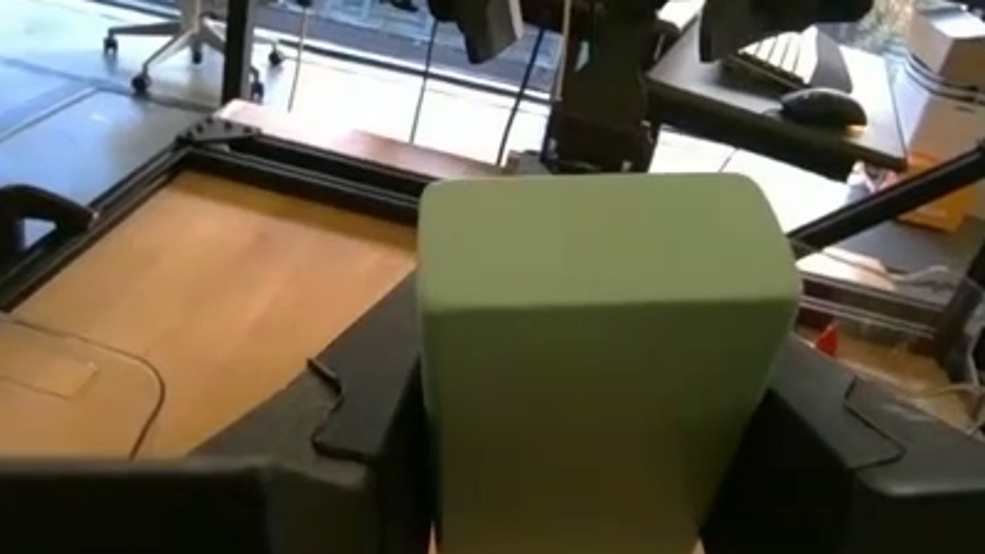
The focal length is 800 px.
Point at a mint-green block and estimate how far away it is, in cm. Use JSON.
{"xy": [607, 323], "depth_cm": 6.4}
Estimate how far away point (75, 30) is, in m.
3.164
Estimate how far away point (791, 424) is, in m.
0.069
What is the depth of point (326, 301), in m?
0.604
